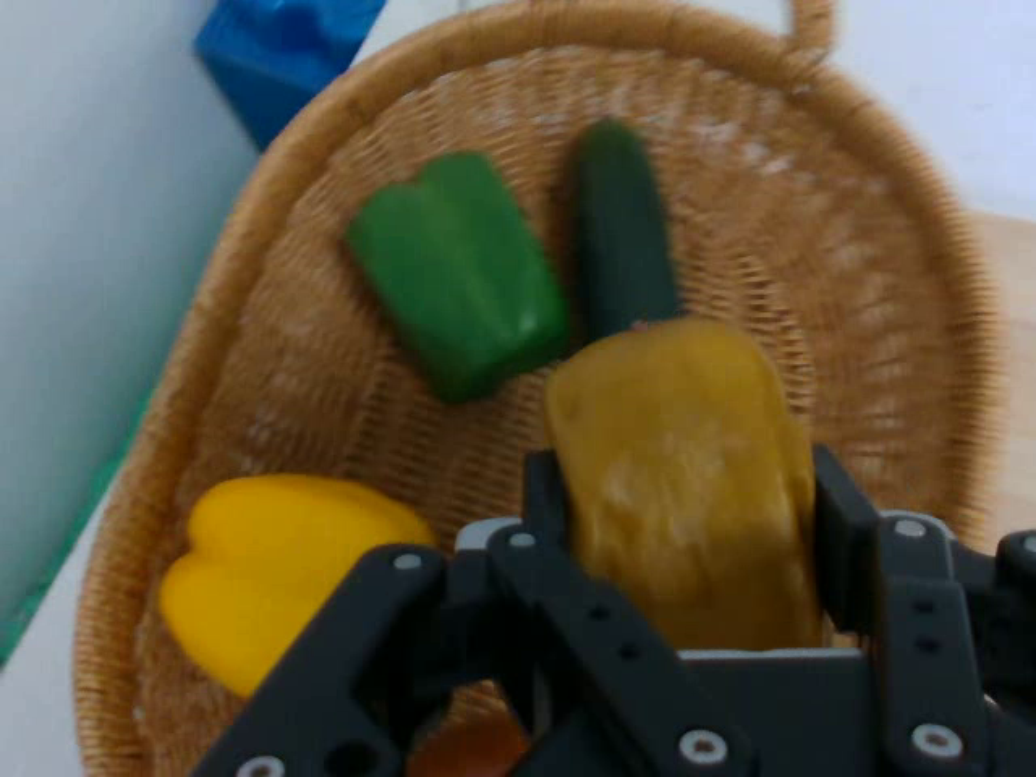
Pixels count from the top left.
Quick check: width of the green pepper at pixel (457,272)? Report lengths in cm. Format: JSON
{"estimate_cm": 6.0}
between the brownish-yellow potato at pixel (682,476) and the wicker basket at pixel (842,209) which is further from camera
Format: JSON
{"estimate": "wicker basket"}
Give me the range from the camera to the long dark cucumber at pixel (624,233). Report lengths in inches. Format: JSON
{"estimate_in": 14.2}
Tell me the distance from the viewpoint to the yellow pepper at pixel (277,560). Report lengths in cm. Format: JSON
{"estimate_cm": 30.0}
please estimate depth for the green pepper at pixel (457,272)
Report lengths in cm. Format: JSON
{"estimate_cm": 34.6}
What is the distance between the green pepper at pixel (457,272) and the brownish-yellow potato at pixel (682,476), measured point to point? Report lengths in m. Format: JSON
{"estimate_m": 0.193}
